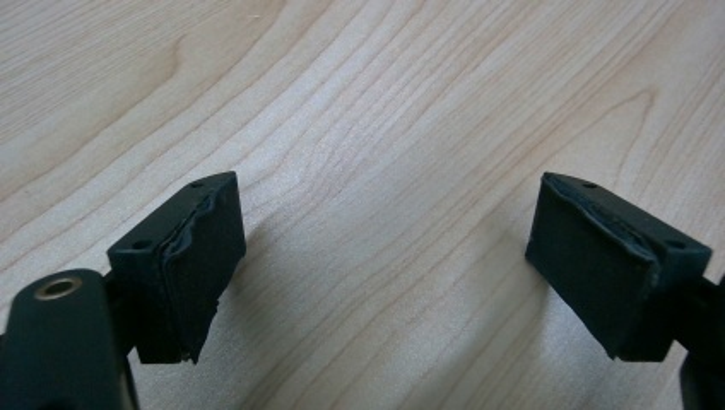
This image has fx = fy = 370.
The depth at point x=703, y=318 is 0.060 m.
The depth at point x=245, y=101 is 0.126 m.
The depth at point x=101, y=233 is 0.108 m.
The depth at point x=621, y=299 is 0.067 m.
The depth at point x=414, y=132 is 0.121 m.
